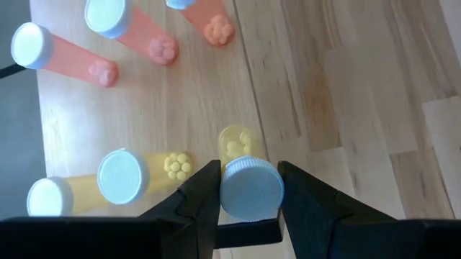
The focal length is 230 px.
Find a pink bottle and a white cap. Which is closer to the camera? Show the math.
Pink bottle: at (42, 51), depth: about 13.7 cm
White cap: at (252, 185), depth: about 8.8 cm
Depths: 8.8 < 13.7
Closer to the camera: white cap
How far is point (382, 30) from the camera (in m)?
0.27
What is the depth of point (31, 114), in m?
1.60
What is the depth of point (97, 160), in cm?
19.2
